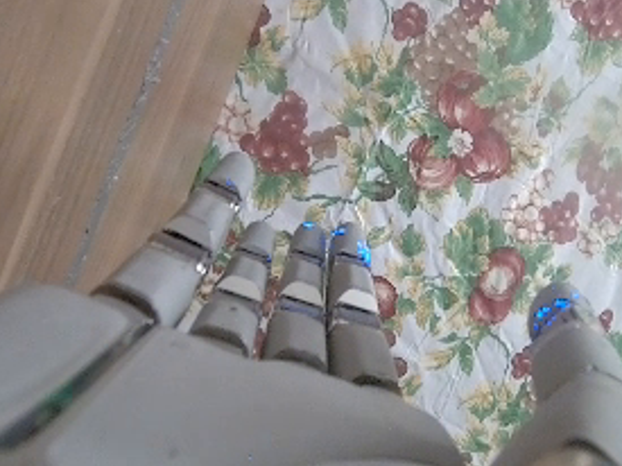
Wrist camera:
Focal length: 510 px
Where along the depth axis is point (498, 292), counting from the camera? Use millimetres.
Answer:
619 mm.
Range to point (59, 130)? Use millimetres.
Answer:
249 mm.
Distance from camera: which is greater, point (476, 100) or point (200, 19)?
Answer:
Point (476, 100).
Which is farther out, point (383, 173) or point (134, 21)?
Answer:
Point (383, 173).
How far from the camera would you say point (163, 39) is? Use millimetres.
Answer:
328 mm.
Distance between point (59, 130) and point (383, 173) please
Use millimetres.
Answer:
408 mm.
